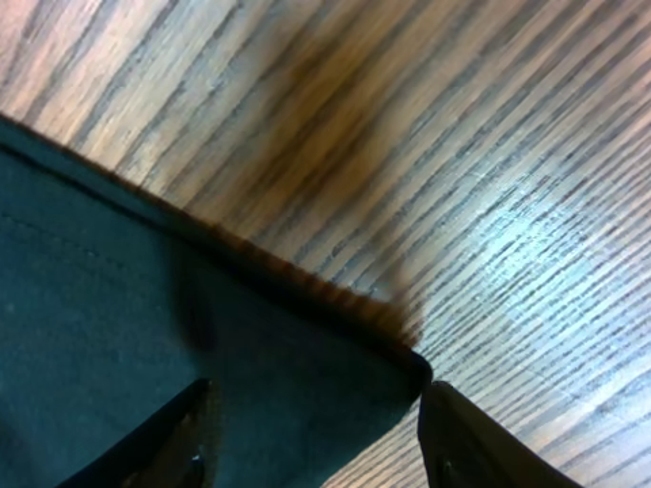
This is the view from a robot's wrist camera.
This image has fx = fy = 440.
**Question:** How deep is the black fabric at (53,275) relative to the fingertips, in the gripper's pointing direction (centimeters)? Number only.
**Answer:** 1.7

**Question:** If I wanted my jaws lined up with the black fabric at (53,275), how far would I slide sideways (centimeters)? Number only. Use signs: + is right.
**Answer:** -6.2

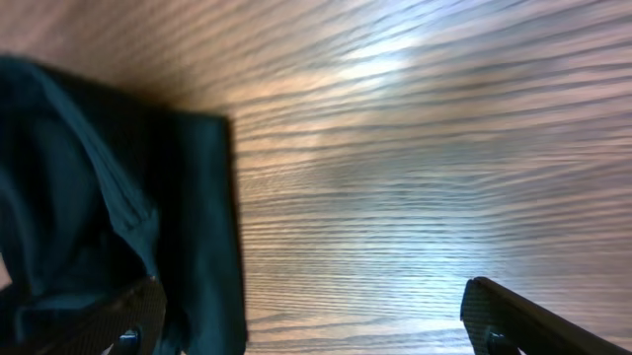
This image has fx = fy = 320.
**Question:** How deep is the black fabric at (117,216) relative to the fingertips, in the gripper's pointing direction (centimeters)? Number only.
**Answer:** 6.9

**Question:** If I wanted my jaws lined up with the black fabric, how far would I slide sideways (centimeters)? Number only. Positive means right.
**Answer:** -10.2

